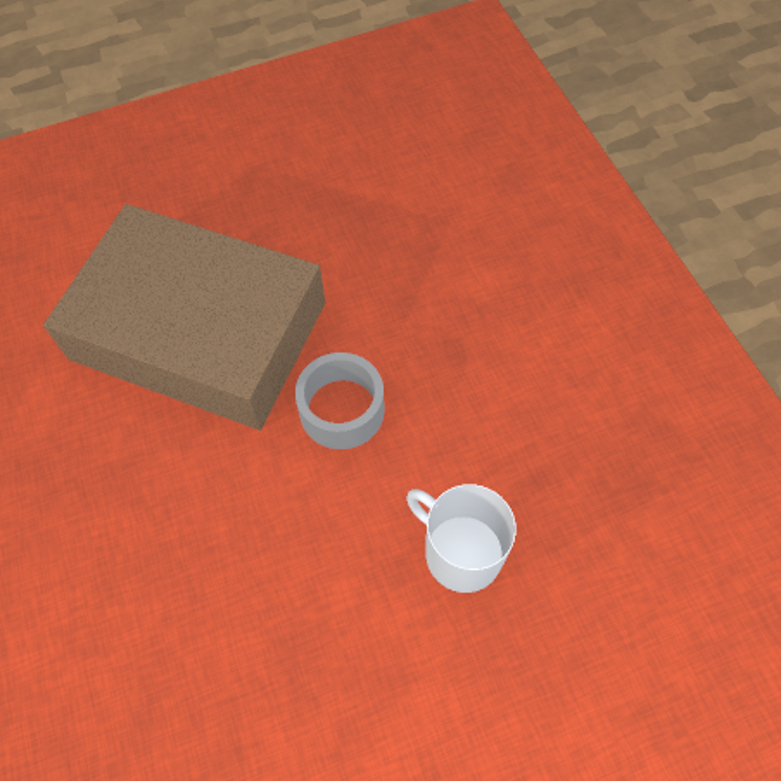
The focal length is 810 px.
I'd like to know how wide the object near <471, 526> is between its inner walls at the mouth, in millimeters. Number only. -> 79
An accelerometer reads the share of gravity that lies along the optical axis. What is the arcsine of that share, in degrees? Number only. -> 63
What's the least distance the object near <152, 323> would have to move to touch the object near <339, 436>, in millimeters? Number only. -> 27
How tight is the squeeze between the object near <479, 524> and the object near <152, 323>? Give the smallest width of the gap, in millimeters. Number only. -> 187
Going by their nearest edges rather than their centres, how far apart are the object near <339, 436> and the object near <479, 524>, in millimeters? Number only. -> 91
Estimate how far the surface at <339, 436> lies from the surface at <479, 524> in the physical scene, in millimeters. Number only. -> 172
